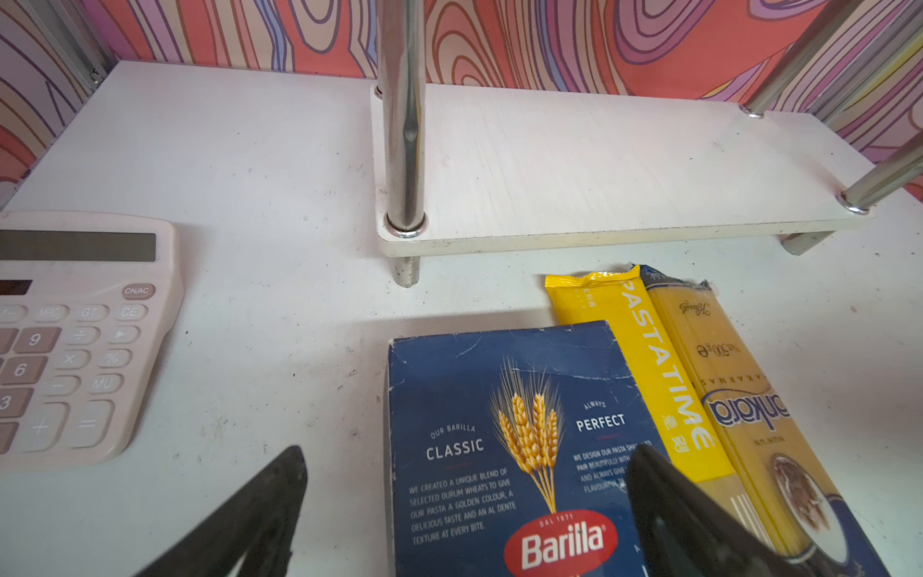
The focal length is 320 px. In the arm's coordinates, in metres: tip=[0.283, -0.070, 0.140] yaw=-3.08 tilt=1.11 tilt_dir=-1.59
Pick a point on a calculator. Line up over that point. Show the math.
Calculator: at (91, 283)
Going straight down, the gripper lands at: (439, 494)
Offset right in the picture: about -0.229 m
Offset up in the picture: about 0.113 m
Picture right, in the arm's axes = (cos(yaw), sin(yaw)) = (cos(-3.08), sin(-3.08)) = (-0.998, -0.062)
Picture up, in the arm's axes = (-sin(yaw), cos(yaw)) = (0.062, -0.998)
Move = offset right * picture right + offset up * picture up = -0.229 * (-0.998, -0.062) + 0.113 * (0.062, -0.998) = (0.236, -0.099) m
Target = tip + move = (0.283, -0.070) + (0.236, -0.099) = (0.519, -0.169) m
Length of the move = sqrt(0.236^2 + (-0.099)^2) = 0.256 m
Lined up already (within 0.02 m)? 0.256 >= 0.02, so no
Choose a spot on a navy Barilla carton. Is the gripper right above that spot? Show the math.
Navy Barilla carton: at (517, 417)
Going straight down, the gripper lands at: (439, 494)
Offset right in the picture: about 0.039 m
Offset up in the picture: about 0.032 m
Picture right, in the arm's axes = (cos(yaw), sin(yaw)) = (cos(-3.08), sin(-3.08)) = (-0.998, -0.062)
Picture up, in the arm's axes = (-sin(yaw), cos(yaw)) = (0.062, -0.998)
Move = offset right * picture right + offset up * picture up = 0.039 * (-0.998, -0.062) + 0.032 * (0.062, -0.998) = (-0.037, -0.034) m
Target = tip + move = (0.283, -0.070) + (-0.037, -0.034) = (0.246, -0.104) m
Length of the move = sqrt((-0.037)^2 + (-0.034)^2) = 0.050 m
Lined up (within 0.02 m)? 0.050 >= 0.02, so no
